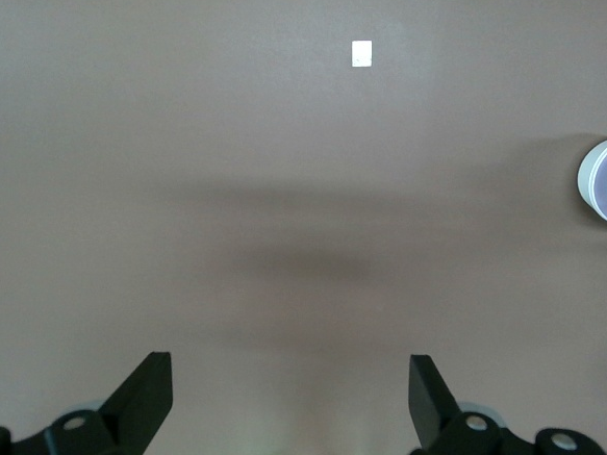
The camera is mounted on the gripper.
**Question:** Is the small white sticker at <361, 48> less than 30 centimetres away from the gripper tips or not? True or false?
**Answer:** false

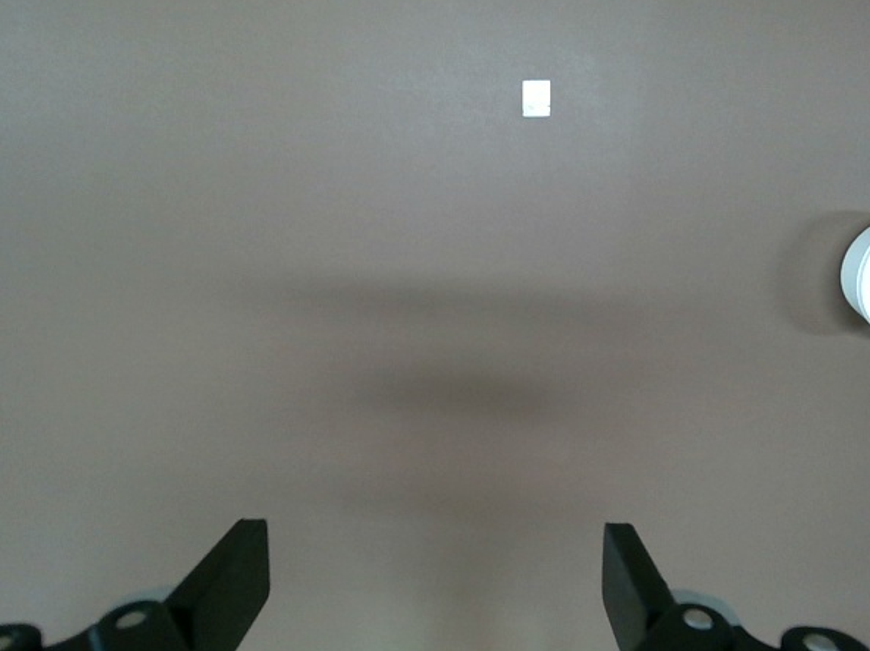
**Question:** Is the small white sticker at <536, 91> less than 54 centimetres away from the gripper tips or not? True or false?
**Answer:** true

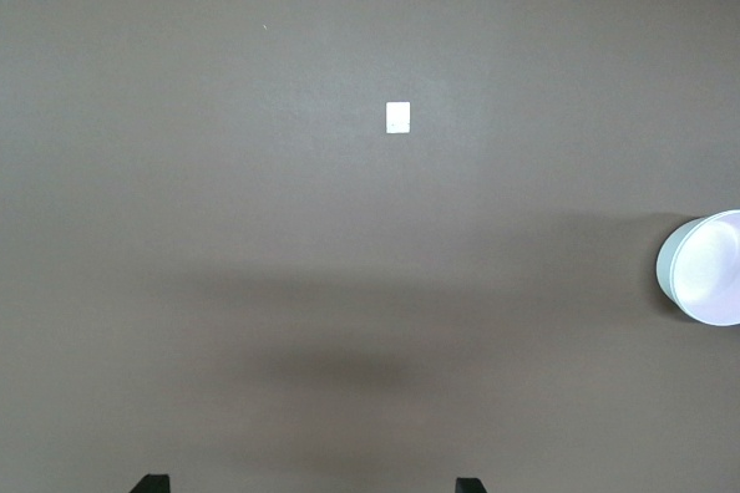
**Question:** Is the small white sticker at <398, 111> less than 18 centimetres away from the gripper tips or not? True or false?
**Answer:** false

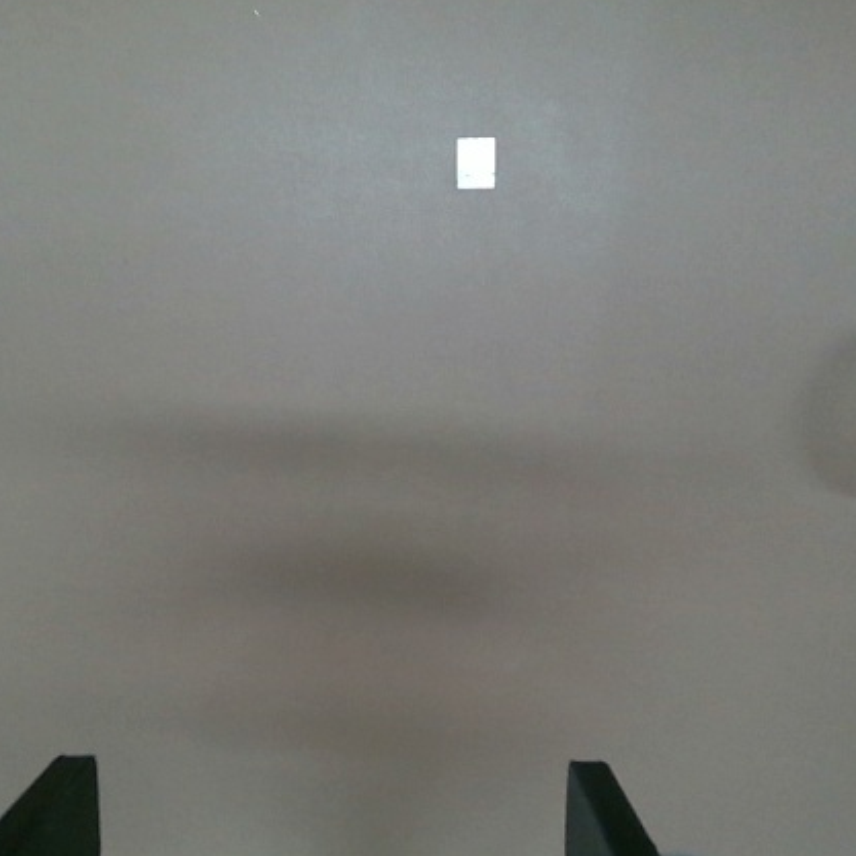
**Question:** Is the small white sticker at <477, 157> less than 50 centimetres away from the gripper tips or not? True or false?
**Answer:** true

